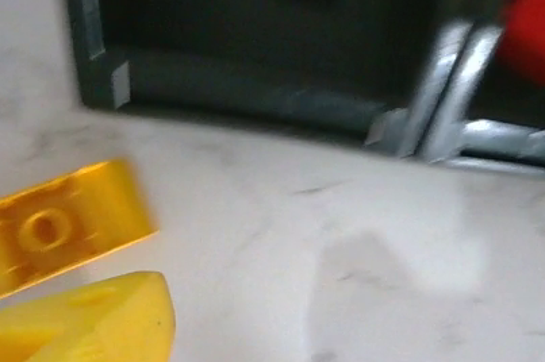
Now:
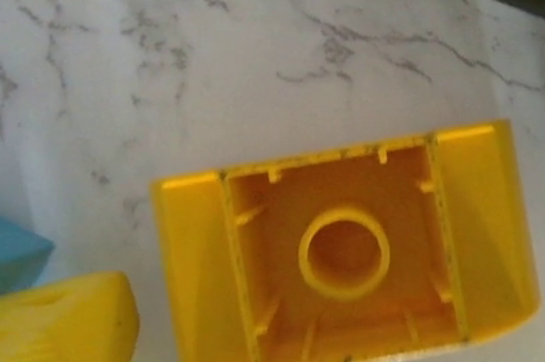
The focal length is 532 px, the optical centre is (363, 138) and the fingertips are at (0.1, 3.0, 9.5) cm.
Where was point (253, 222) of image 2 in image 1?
[0, 226]
